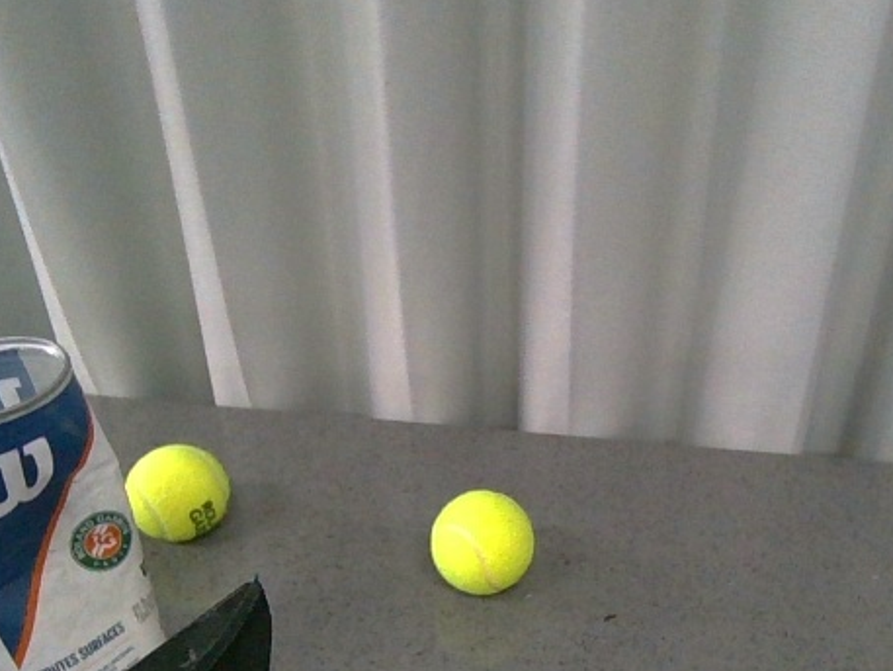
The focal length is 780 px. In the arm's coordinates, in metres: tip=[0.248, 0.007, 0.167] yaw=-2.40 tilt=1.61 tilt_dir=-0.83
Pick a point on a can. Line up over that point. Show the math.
Can: pixel (20, 525)
Going straight down, the gripper lands: below the image
Error right in the image ~ -0.201 m
Error up in the image ~ 0.167 m
Image right, in the arm's axes = (cos(yaw), sin(yaw)) = (cos(-2.40), sin(-2.40)) = (-0.737, -0.675)
Image up, in the arm's axes = (-sin(yaw), cos(yaw)) = (0.675, -0.737)
Move = error right * image right + error up * image up = -0.201 * (-0.737, -0.675) + 0.167 * (0.675, -0.737) = (0.261, 0.013) m
Goal = tip + move = (0.248, 0.007) + (0.261, 0.013) = (0.509, 0.020) m
Distance to move = sqrt(0.261**2 + 0.013**2) = 0.261 m
Lined up before the move (within 0.02 m)? 0.261 >= 0.02, so no
